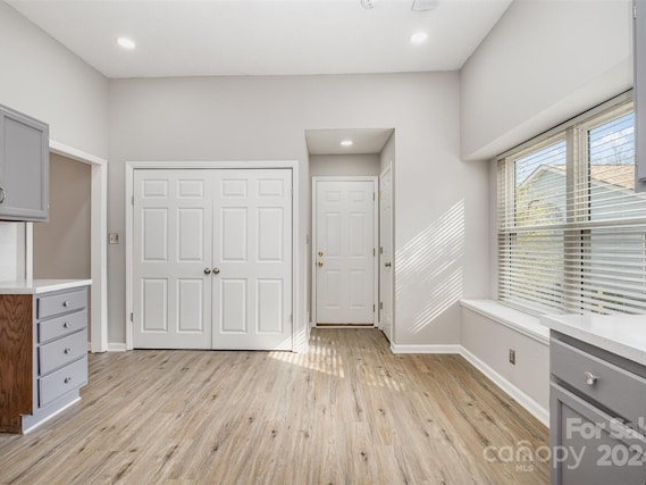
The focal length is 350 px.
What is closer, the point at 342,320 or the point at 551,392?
the point at 551,392

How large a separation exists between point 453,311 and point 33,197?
3.80 meters

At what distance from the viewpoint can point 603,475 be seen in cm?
111

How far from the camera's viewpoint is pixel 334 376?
3.14m

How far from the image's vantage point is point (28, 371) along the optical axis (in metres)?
2.20

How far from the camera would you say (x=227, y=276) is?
12.5 ft

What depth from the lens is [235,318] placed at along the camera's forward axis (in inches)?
150

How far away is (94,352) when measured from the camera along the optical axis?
3762mm

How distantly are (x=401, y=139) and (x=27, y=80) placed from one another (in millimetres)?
3334

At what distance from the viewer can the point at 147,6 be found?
2.68 metres

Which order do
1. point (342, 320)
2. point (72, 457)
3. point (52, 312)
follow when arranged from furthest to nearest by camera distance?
point (342, 320) → point (52, 312) → point (72, 457)

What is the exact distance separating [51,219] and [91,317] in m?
1.14

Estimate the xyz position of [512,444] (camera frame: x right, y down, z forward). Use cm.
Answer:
(110, 117, 206)

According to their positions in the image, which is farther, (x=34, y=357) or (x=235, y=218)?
(x=235, y=218)

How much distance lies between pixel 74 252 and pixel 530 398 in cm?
445

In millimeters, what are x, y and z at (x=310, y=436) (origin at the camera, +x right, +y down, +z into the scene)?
(-76, 1185, 2166)

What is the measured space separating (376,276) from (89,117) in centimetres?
383

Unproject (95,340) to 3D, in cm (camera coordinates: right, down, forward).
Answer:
(-243, 104, 378)

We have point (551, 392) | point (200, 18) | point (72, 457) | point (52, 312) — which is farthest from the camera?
point (200, 18)

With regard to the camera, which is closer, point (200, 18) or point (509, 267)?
point (200, 18)

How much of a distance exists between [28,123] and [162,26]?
50.7 inches

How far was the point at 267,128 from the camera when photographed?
12.4 ft

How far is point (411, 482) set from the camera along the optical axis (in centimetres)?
175
